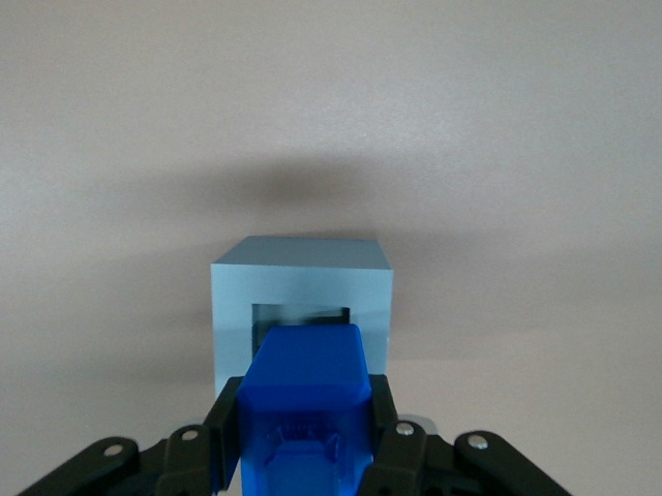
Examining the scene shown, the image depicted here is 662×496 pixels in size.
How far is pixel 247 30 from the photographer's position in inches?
9.89

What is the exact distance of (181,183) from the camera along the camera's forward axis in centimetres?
26.9

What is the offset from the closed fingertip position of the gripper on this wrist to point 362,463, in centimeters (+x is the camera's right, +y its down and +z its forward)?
(1.9, 2.1, -1.8)

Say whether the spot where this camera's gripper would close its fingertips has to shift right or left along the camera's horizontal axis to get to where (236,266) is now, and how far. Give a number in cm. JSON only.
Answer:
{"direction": "left", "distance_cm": 4.0}

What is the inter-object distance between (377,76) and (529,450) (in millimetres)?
299

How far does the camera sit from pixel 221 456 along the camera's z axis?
11.5 cm

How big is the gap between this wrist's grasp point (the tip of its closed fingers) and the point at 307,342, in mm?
27

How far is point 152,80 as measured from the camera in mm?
257

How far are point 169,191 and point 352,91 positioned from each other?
140mm

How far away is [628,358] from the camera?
0.958 feet

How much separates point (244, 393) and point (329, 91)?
0.20 metres

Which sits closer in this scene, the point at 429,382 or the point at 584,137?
the point at 584,137

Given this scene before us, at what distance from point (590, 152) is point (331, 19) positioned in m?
0.19

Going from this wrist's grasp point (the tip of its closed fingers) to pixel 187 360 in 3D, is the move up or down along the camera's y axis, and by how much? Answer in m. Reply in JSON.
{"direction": "down", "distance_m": 0.029}

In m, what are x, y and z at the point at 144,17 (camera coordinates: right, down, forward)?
(-0.121, -0.147, 0.250)

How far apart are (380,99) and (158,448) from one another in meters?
0.23

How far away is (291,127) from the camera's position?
0.26m

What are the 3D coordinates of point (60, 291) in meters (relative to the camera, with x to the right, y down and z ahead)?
(-0.198, 0.031, 0.285)

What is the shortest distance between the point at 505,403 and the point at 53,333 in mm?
341

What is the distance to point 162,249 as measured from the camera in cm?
27.8

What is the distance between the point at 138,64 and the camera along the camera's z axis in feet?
0.84

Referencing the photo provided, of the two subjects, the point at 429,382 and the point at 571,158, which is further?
the point at 429,382

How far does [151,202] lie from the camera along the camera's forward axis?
27.2 cm

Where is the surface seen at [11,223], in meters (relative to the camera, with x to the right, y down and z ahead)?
(-0.226, -0.018, 0.276)
